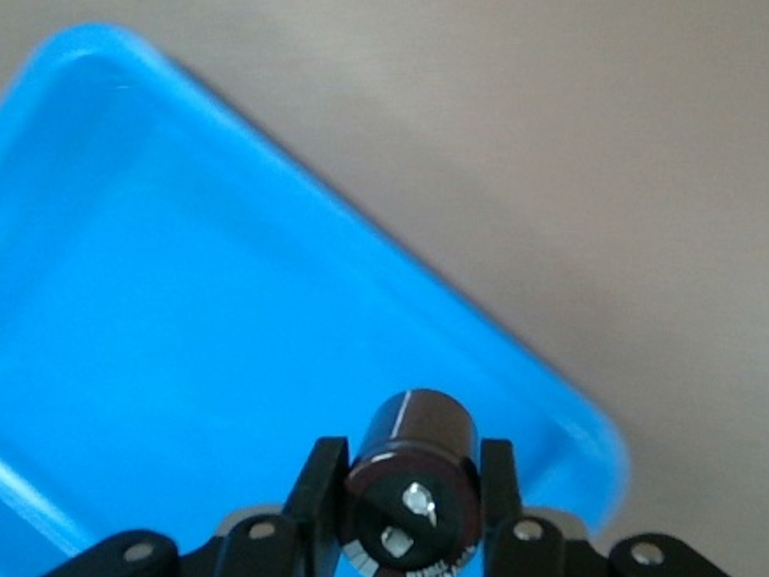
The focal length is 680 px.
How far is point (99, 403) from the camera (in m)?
0.354
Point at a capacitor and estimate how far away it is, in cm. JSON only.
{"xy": [410, 505], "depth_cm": 13.2}
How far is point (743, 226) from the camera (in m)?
0.324
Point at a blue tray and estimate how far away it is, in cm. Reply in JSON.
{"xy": [138, 308], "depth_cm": 34.8}
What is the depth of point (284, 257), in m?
0.340
